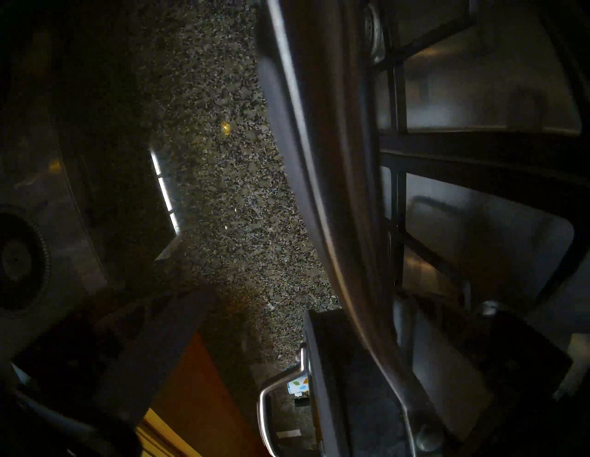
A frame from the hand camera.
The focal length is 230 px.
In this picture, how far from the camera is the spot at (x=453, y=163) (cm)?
12.8 centimetres
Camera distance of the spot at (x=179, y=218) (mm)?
512 millimetres
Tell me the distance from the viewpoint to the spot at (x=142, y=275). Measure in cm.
55.8 centimetres
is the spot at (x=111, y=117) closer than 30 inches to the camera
Yes
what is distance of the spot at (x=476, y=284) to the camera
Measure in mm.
126 millimetres
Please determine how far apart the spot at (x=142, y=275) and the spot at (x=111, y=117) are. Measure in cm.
39.3 centimetres
